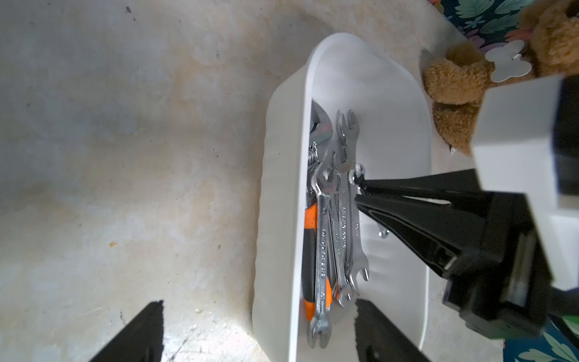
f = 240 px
Calculate the distance from the surface at (164, 2) to the surface at (95, 189). (in cm) -> 12.5 cm
How far does the camera sit from the surface at (445, 361) in cm? -> 41.4 cm
please estimate depth for the surface at (80, 163)
(in cm) -> 12.5 cm
Report the depth value at the surface at (252, 297). (in cm) -> 19.5 cm
what depth is the surface at (356, 128) at
(in cm) -> 26.1 cm
Which is nearer to us in this shot, the surface at (48, 272) or the surface at (164, 2)? -> The surface at (48, 272)
What is the depth value of the surface at (95, 189) in cm? -> 13.0 cm
